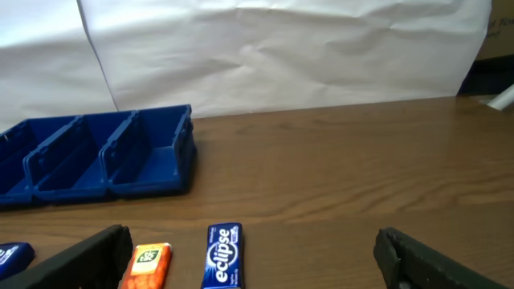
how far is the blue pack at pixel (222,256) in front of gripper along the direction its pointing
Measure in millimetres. 103 millimetres
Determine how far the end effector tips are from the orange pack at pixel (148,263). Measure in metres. 0.217 metres
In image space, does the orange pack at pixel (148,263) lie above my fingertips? no
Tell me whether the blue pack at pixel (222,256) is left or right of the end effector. left
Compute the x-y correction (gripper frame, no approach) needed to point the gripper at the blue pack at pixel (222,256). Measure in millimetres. left: 35 millimetres / down: 144 millimetres
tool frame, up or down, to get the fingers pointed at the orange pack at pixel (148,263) down
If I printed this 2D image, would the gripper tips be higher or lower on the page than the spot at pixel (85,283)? higher
